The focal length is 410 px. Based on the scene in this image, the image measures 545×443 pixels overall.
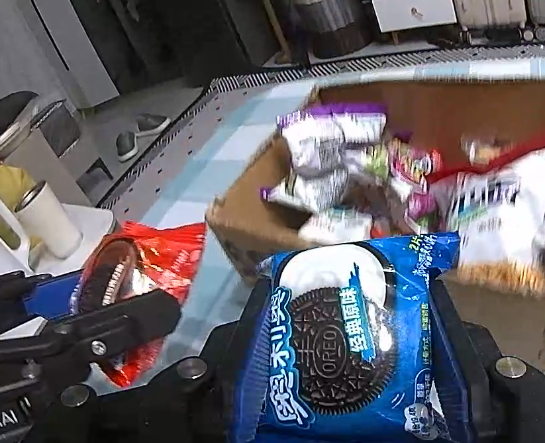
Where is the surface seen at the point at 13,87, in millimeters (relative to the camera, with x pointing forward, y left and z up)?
(2710, 2176, 1004)

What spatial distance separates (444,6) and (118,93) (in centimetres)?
242.1

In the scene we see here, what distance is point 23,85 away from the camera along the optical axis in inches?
109.45

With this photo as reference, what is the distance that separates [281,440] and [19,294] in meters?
0.163

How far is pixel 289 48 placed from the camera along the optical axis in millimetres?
2040

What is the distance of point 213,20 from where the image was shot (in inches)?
76.38

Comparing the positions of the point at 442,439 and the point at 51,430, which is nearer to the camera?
the point at 51,430

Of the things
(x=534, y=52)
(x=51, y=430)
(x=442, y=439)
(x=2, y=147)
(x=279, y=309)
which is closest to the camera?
(x=51, y=430)

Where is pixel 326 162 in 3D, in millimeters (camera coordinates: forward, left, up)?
(261, -34, 38)

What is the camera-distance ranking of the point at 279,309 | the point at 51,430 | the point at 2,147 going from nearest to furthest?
1. the point at 51,430
2. the point at 279,309
3. the point at 2,147

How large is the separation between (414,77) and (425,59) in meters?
1.396

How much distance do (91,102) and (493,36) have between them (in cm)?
300.9

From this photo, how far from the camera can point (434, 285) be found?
104 millimetres

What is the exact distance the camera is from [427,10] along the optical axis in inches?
56.60

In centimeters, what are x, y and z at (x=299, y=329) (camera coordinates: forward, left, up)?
(10.5, -0.7, -2.8)

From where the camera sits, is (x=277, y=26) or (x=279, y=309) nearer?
(x=279, y=309)

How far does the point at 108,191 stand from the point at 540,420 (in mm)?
1937

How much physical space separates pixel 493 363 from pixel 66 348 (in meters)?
0.126

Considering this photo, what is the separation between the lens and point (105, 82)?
2.851 m

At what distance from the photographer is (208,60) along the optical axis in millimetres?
2189

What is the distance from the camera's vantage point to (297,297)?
0.110 m

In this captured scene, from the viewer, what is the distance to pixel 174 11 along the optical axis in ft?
6.630

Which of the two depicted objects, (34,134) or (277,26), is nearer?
(34,134)
